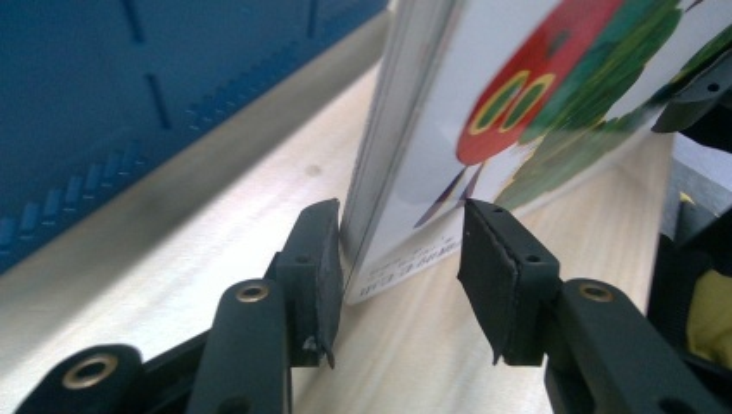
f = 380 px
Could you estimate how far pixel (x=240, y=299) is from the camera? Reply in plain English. Relative to the camera, pixel (x=240, y=299) sits at a depth of 6cm.
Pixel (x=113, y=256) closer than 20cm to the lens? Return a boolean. true
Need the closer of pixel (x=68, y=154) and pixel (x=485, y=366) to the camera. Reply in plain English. Of pixel (x=485, y=366) and pixel (x=68, y=154), the one nearer the lens is pixel (x=68, y=154).
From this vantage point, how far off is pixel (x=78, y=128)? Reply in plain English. From the look of it, pixel (x=78, y=128) is 10cm from the camera.
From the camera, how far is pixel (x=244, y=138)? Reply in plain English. The range from the camera to pixel (x=244, y=138) is 16cm.
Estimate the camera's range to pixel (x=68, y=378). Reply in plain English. Pixel (x=68, y=378) sits 5cm from the camera.
